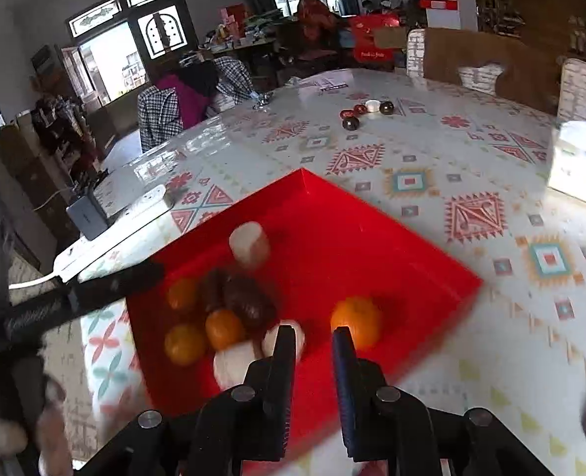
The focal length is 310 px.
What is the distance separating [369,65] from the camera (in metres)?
2.407

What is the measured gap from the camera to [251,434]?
6.7 centimetres

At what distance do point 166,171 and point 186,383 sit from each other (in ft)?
1.459

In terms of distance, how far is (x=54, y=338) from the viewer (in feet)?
0.944

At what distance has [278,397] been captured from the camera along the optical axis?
7.7 centimetres

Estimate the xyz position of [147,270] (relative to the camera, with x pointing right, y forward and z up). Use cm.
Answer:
(-9.3, 17.7, -1.9)

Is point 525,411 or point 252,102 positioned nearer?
point 525,411

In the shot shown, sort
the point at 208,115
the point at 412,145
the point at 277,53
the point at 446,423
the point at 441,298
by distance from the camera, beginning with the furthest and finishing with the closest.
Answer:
1. the point at 277,53
2. the point at 208,115
3. the point at 412,145
4. the point at 441,298
5. the point at 446,423

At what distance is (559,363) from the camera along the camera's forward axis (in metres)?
0.142

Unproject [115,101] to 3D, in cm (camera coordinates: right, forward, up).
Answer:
(-273.2, 375.6, 213.4)

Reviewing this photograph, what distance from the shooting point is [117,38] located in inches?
136.08

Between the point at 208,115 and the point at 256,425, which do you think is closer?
the point at 256,425

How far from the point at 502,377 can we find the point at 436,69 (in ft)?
2.991

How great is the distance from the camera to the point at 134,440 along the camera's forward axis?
54 millimetres

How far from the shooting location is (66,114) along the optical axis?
258.7cm

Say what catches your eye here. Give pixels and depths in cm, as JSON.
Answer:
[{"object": "table", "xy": [487, 311], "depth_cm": 19.5}, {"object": "red tray", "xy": [413, 256], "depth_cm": 23.7}]

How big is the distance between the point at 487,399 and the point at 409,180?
10.16 inches

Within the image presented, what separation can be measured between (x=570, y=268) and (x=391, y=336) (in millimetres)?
192
